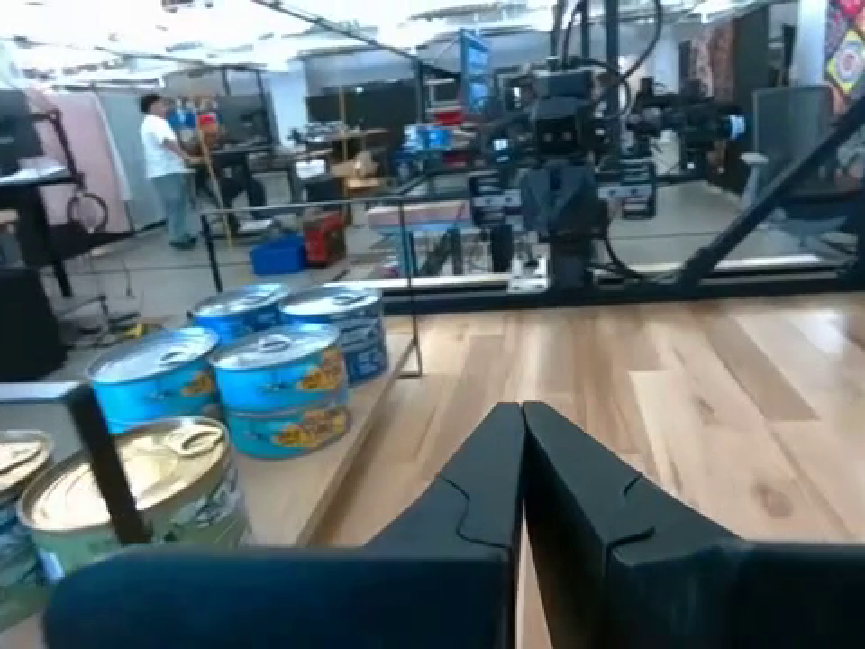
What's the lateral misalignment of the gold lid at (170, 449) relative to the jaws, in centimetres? 15.5 centimetres left
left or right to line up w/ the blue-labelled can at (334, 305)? left
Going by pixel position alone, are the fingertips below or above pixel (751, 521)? above
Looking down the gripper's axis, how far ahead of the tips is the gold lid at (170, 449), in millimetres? 144 millimetres
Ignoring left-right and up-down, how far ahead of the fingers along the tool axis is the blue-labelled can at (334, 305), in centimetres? 35.4 centimetres
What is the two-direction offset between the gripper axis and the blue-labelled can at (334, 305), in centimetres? 12.3 centimetres left; 8.7 centimetres down
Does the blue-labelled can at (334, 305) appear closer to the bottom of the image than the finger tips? no
